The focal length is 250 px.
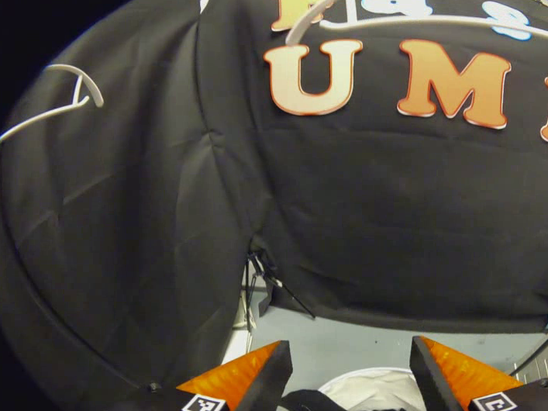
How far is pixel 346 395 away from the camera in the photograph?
0.42 metres

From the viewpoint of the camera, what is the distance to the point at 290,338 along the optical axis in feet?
2.78

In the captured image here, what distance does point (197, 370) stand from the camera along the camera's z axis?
66.9cm

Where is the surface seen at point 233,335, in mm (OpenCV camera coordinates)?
(-198, 567, 864)

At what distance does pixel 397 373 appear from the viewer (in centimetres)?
41.4

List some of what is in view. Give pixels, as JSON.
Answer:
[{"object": "pale grey floor", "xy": [349, 345]}, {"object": "white hanger", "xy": [78, 89]}, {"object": "black cloth wall", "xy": [397, 217]}]

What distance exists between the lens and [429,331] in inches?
31.70

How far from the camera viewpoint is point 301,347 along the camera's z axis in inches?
31.47

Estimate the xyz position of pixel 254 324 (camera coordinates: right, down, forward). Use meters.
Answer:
(-0.111, 0.549, 0.929)

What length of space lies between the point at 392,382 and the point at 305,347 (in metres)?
0.43

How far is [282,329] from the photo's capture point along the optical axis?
89.9cm

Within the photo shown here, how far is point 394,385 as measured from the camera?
0.41m
